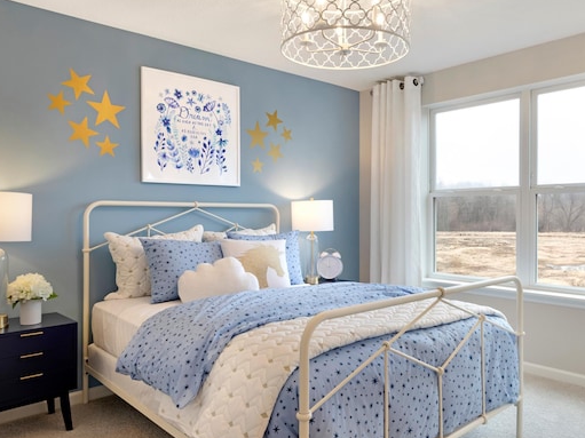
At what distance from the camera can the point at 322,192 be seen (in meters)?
4.42

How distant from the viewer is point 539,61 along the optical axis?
3.47 m

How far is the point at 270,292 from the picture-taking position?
2633 mm

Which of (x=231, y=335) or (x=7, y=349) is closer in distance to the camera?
(x=231, y=335)

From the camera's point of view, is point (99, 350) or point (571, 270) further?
point (571, 270)

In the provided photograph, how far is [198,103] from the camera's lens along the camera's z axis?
357 centimetres

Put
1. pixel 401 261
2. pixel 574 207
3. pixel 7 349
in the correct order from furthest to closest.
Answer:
pixel 401 261
pixel 574 207
pixel 7 349

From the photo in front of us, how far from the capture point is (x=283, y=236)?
349 cm

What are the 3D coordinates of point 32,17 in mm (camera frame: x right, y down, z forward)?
(-1490, -1158, 2913)

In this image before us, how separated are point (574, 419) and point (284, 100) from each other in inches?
119

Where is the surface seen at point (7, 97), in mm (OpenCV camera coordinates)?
(-1586, -677, 2834)

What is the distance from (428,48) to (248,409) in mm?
2892

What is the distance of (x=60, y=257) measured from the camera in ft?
9.84

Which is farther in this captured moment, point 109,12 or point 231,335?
point 109,12

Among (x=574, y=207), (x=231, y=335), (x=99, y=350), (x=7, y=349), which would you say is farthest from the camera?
(x=574, y=207)

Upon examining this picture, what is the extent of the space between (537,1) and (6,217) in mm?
3047

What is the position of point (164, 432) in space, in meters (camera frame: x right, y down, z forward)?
(-0.66, 1.11, 2.61)

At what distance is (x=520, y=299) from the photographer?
2440 millimetres

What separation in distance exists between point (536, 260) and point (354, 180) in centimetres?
177

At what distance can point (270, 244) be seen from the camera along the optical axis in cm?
324

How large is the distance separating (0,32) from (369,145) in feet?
9.88

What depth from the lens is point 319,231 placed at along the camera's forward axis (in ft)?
14.2

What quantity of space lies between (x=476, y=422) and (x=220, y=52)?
2925 mm
